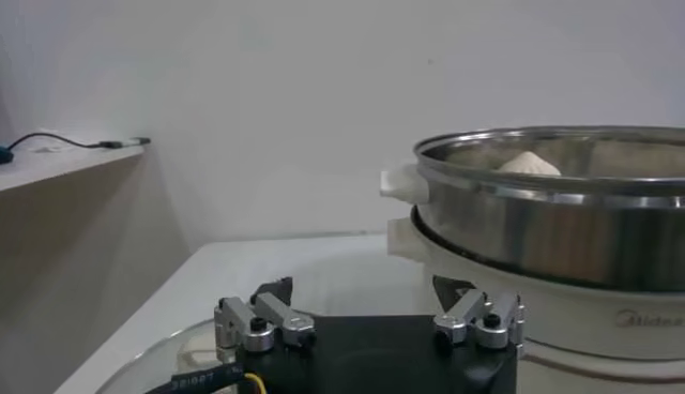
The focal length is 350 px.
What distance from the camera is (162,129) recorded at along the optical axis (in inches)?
26.81

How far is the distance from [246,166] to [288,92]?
16.6cm

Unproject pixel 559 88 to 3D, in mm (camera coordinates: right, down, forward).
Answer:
(386, -202, 630)

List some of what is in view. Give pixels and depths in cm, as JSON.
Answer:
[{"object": "steamer", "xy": [557, 205], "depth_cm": 22.4}]

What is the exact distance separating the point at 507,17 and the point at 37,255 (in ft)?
3.484

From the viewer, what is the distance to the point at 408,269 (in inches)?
22.37

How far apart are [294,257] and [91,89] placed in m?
0.505

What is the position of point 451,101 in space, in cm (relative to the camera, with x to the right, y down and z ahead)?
(19.3, -18.2, 64.4)

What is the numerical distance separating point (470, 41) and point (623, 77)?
11.15 inches

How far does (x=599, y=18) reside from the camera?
1.946 feet

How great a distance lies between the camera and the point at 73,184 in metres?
0.717

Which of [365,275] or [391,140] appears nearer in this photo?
[365,275]

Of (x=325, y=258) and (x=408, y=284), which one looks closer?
(x=408, y=284)

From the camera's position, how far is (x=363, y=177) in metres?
0.694

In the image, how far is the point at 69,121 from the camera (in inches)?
26.93

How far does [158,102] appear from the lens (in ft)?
2.187

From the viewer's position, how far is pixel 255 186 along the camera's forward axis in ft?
2.323

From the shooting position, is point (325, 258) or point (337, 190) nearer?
point (325, 258)
